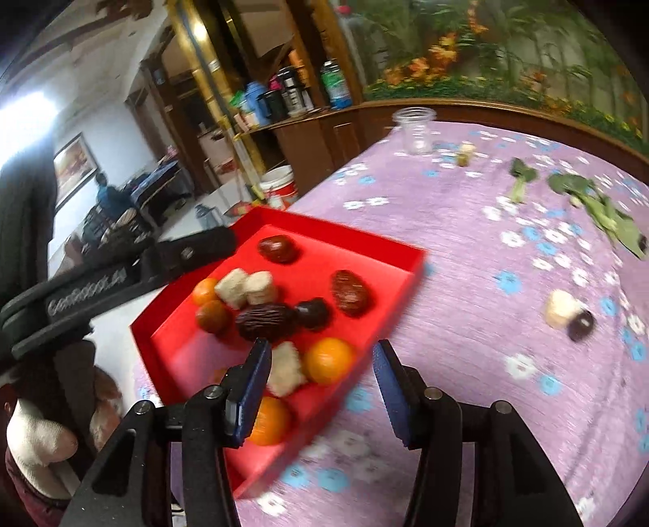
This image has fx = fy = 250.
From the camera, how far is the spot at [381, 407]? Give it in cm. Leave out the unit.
15.1
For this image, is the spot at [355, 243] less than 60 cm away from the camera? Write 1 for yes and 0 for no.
1
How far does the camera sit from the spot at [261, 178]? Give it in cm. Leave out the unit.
197.3
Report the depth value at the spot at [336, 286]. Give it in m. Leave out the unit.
0.210
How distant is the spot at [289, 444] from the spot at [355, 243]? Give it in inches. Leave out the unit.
7.4
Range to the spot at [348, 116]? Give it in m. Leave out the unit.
1.225
